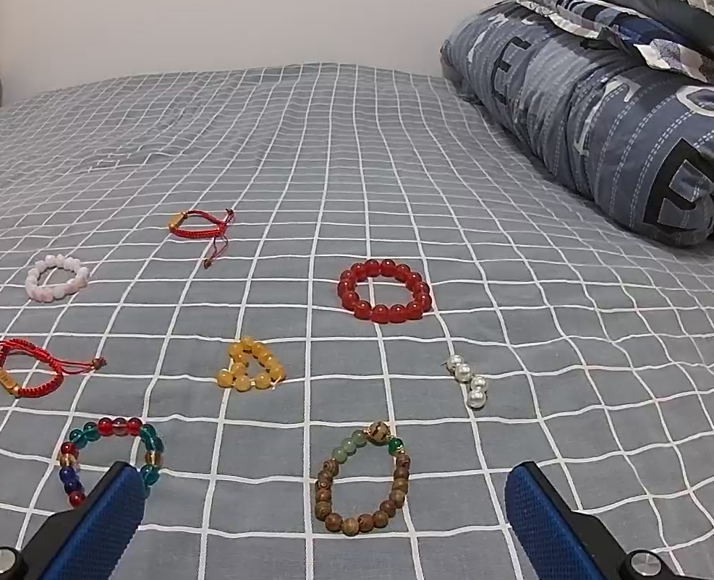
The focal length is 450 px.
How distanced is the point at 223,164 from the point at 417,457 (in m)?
0.555

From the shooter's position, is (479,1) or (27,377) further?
(479,1)

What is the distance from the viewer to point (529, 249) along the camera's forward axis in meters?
0.435

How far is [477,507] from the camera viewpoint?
0.202m

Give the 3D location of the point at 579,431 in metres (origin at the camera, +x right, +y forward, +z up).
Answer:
(0.142, 0.246, -0.085)

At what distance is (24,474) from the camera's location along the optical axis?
0.181 m

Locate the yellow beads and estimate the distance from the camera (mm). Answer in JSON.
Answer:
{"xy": [249, 365], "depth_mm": 279}

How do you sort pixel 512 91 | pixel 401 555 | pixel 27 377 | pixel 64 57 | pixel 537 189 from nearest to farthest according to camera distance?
1. pixel 401 555
2. pixel 27 377
3. pixel 537 189
4. pixel 512 91
5. pixel 64 57

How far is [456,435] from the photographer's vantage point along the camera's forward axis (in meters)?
0.244

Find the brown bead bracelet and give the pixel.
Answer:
[362, 482]

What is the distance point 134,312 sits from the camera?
31.0 centimetres

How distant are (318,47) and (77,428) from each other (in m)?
1.194

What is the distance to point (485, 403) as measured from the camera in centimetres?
26.3

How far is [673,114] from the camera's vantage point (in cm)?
42.1

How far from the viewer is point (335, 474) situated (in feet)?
0.708

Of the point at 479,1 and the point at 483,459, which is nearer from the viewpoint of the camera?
the point at 483,459

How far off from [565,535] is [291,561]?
0.138 m

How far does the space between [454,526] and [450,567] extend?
24mm

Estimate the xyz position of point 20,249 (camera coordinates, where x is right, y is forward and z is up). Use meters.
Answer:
(-0.374, 0.395, 0.059)
